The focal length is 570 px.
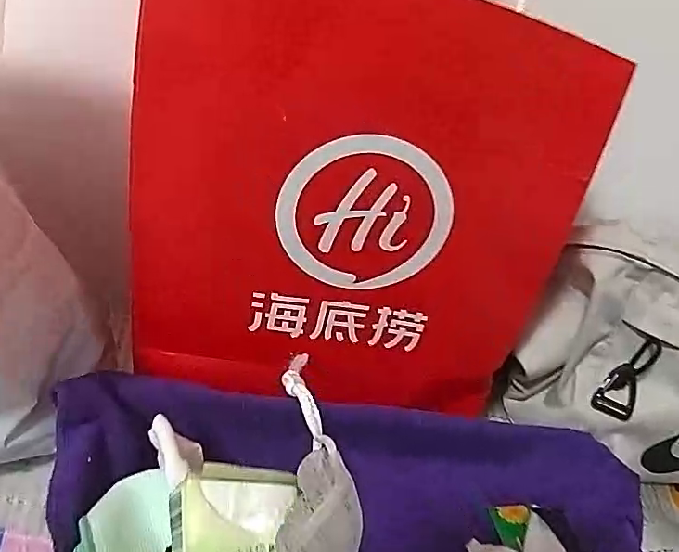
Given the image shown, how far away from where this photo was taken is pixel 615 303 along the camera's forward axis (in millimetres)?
346

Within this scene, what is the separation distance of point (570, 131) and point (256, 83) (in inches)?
5.83

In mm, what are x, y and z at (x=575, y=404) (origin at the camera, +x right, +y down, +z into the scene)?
(164, 81, 365)

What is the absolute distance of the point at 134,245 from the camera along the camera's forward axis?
0.910 ft

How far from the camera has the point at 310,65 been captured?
0.236 metres

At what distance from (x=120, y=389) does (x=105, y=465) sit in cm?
4.6

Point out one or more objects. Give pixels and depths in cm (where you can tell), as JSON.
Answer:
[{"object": "net pouch", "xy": [326, 544]}, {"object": "purple cloth", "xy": [422, 468], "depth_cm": 34.2}, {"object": "red bag", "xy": [377, 172], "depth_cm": 26.5}]

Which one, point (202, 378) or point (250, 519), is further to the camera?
point (202, 378)

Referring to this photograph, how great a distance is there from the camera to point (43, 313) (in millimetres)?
264

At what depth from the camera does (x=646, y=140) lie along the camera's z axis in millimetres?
401

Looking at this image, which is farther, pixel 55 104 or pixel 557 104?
pixel 55 104

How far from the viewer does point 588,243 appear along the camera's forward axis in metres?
0.345

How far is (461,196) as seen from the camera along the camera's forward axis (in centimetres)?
27.6

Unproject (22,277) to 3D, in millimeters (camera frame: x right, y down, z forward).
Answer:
(-151, -8, 248)

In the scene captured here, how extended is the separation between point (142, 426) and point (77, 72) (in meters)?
0.225

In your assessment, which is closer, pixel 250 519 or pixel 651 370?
pixel 250 519

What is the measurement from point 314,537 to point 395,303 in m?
0.207

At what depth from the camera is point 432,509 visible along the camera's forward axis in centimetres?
32.0
